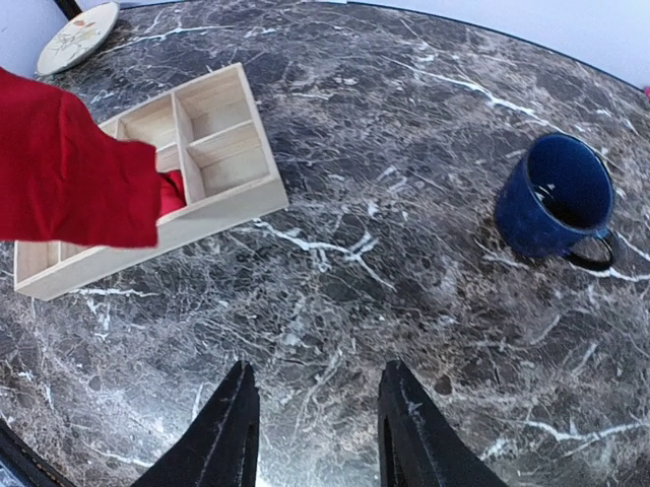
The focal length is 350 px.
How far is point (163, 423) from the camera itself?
26.9 centimetres

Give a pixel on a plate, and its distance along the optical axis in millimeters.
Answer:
[76,37], 490 millimeters

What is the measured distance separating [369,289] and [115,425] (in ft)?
0.92

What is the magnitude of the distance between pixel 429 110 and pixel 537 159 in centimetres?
14.0

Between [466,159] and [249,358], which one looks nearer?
[249,358]

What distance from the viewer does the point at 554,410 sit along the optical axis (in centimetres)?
23.6

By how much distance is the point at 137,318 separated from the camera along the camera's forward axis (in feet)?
1.00

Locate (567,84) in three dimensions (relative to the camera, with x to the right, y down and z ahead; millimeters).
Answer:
(338, -214, 347)

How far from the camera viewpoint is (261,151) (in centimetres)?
34.5

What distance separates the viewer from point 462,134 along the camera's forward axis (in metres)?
0.33

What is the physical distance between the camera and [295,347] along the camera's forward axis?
0.927ft

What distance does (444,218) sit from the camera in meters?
0.31

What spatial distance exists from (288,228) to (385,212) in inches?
3.53

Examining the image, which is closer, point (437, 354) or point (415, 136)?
point (437, 354)

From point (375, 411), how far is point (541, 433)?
15.7 cm

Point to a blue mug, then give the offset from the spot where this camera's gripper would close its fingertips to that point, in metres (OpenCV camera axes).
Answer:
[554,198], offset (0.228, -0.074, 0.197)

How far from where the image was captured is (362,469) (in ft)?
0.80

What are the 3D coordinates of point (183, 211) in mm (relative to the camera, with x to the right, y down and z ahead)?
(-109, -27, 275)
